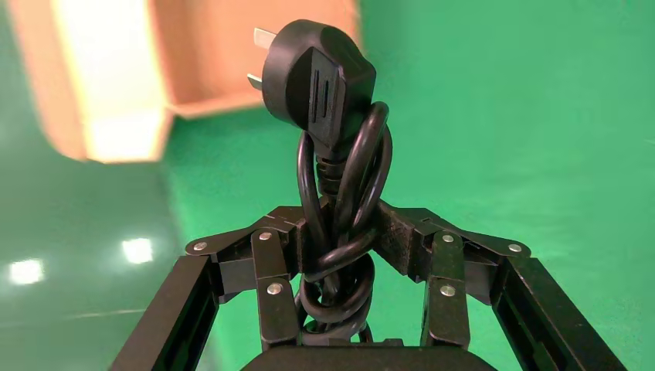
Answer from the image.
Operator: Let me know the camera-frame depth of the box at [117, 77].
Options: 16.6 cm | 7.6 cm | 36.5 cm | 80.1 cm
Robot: 36.5 cm
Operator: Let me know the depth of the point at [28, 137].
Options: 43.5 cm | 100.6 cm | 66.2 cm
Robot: 43.5 cm
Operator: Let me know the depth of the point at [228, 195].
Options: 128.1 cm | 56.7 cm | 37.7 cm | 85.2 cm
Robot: 37.7 cm
